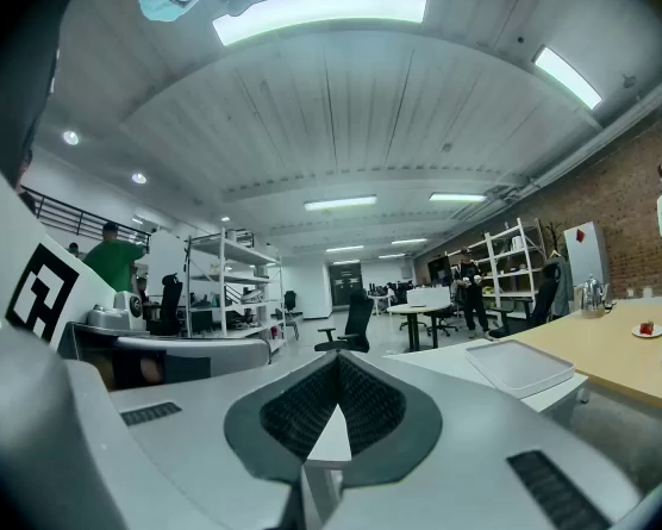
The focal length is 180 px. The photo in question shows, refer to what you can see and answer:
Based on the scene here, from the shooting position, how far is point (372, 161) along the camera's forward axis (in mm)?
2334

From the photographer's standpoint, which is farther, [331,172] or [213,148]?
[331,172]

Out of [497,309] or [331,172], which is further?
[331,172]

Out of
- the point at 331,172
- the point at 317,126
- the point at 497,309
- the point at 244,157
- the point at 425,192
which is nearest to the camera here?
the point at 497,309

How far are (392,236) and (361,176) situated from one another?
336.0 cm

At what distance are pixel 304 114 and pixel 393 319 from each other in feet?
17.579

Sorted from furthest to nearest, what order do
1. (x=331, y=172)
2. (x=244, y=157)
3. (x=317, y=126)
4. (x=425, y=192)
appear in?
(x=425, y=192), (x=331, y=172), (x=244, y=157), (x=317, y=126)

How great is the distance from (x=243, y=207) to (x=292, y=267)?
3.323 meters

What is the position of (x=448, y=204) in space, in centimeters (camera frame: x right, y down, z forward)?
(279.5, -146.6, 369.4)

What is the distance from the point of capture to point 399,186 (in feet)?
9.173

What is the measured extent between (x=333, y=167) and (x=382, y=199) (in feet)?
4.812

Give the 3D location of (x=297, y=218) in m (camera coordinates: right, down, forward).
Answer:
(-0.798, -1.085, 4.108)

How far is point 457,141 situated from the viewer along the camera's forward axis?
179.6 cm

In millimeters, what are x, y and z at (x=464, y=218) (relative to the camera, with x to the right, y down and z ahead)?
(3444, -1209, 3880)

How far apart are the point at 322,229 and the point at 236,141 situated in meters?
2.962

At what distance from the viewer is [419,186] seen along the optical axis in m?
2.736

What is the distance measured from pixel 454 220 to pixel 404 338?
354.4cm

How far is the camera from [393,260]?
20.013ft

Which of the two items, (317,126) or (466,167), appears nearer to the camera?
(317,126)

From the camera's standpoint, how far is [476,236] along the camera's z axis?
13.422ft

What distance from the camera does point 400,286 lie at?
4.803 meters

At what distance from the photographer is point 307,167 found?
2393 millimetres

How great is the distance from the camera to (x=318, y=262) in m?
6.231
